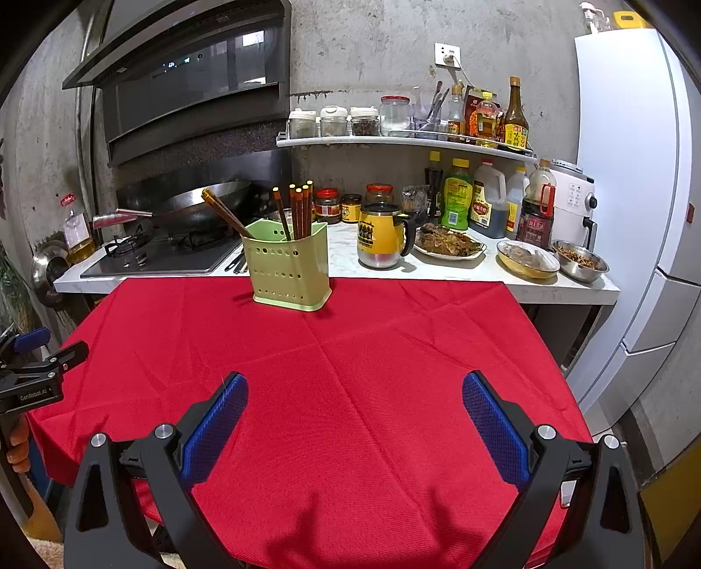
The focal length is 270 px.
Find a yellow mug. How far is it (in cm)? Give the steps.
Location: (383, 244)
Edge pixels: (357, 234), (415, 237)
Size in pixels = √((415 - 357)² + (237 - 234)²) = 58 px
True size ≈ 12.2 cm
Distance = focal length · true size / size in pixels = 270 · 12.2 / 58 = 56.8 cm
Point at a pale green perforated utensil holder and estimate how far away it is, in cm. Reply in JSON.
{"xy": [288, 271], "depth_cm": 43.0}
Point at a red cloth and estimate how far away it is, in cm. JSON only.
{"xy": [354, 459], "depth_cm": 24.6}
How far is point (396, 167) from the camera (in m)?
0.814
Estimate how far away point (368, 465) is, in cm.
24.0
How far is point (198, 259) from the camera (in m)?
0.640
